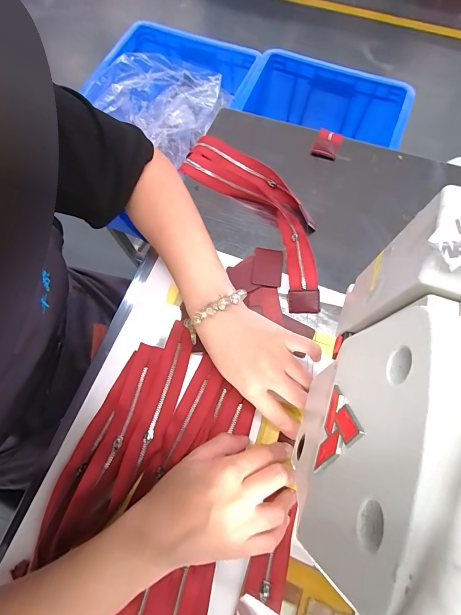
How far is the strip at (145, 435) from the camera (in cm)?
33.2
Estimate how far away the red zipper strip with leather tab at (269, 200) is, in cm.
40.5
